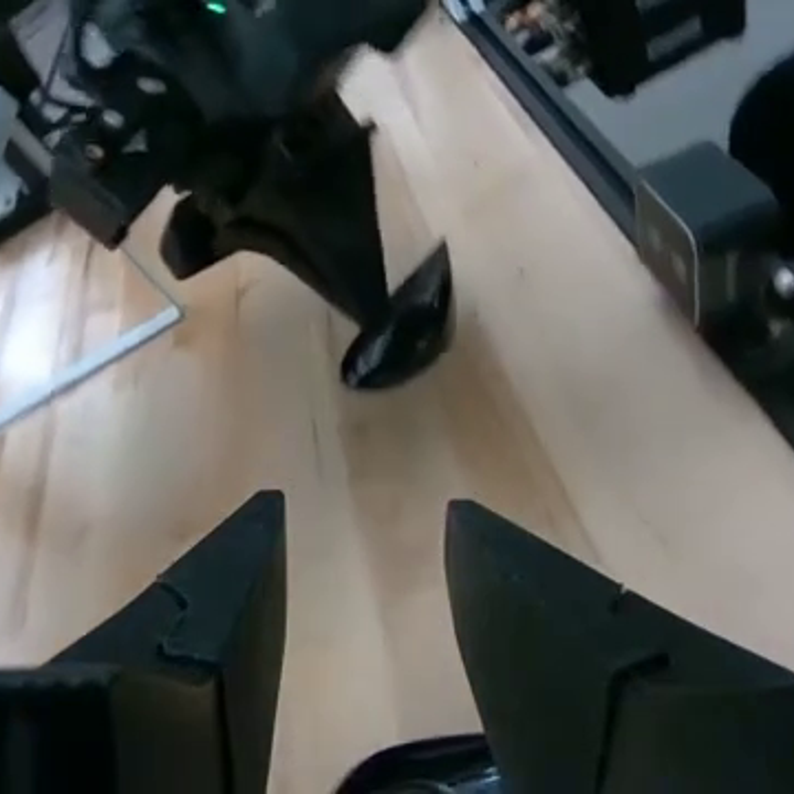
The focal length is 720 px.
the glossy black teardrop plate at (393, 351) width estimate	0.027 meters
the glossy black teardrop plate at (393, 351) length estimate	0.058 meters
